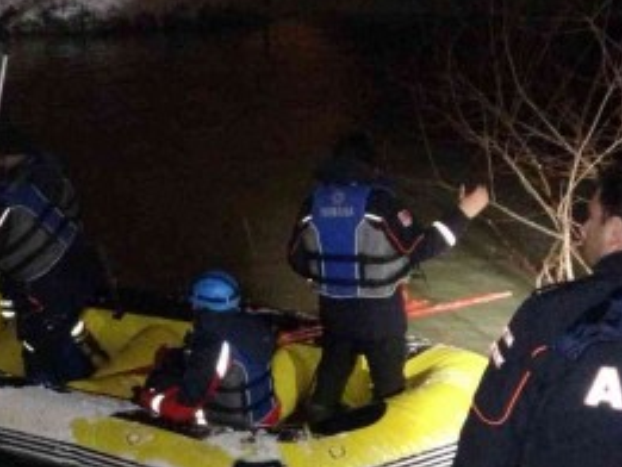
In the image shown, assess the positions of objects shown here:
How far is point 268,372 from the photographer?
18.1 feet

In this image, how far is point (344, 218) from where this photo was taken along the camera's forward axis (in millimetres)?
5127

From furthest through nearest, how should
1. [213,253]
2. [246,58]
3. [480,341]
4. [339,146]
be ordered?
[246,58], [213,253], [480,341], [339,146]

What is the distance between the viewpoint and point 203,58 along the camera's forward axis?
2130 centimetres

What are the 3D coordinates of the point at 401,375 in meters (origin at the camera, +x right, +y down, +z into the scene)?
(0.45, 0.71, 5.75)

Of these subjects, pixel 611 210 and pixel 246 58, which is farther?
pixel 246 58

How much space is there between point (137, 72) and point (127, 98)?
7.41 feet

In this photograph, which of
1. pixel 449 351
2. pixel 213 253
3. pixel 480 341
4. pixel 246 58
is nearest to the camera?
pixel 449 351

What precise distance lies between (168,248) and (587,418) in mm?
8455

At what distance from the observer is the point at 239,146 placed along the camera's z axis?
49.0 feet

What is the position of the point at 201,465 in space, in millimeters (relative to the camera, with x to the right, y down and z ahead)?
(-512, 1097, 5300)

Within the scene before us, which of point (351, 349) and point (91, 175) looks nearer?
point (351, 349)

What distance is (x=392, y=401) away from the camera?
5.58 m

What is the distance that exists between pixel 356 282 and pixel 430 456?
93 centimetres

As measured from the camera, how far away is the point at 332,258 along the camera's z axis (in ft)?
17.1

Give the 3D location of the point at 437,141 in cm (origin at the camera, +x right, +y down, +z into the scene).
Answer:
(162, -119, 1536)

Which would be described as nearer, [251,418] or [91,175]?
[251,418]

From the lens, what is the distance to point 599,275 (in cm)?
253

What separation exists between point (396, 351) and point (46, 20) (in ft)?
66.5

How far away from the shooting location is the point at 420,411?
5.51 metres

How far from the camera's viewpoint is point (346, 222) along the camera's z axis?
514 centimetres

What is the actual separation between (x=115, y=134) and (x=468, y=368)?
10362 millimetres

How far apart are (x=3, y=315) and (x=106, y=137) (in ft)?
27.7
